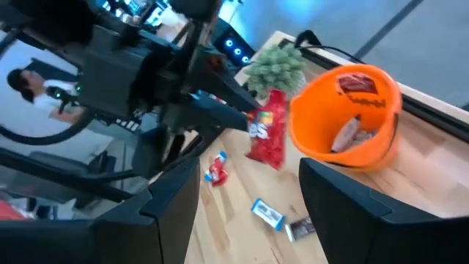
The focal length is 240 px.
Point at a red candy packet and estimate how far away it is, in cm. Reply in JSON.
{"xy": [266, 118], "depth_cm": 17.6}
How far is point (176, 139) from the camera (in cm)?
26.1
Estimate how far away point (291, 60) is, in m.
0.551
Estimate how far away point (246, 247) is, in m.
0.513
